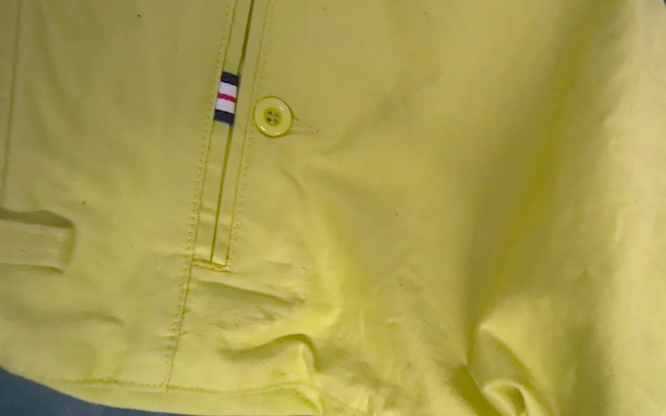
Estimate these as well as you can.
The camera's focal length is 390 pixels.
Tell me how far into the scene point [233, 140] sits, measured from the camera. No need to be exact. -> The camera is separated from point [233, 140] by 0.19 m.
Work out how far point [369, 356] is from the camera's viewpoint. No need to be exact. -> The camera is separated from point [369, 356] by 0.18 m.
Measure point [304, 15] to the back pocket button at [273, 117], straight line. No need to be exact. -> Measured in 3D, the distance from point [304, 15] to the back pocket button at [273, 117] is 0.05 m.
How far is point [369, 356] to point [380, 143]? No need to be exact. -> Between point [369, 356] and point [380, 143], the distance is 0.10 m.
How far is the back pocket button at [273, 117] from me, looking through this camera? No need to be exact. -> Seen from the camera, the back pocket button at [273, 117] lies at a depth of 0.19 m.
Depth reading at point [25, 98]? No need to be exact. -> The depth of point [25, 98] is 0.17 m.
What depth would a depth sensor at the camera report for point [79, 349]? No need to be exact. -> Looking through the camera, point [79, 349] is about 0.17 m away.
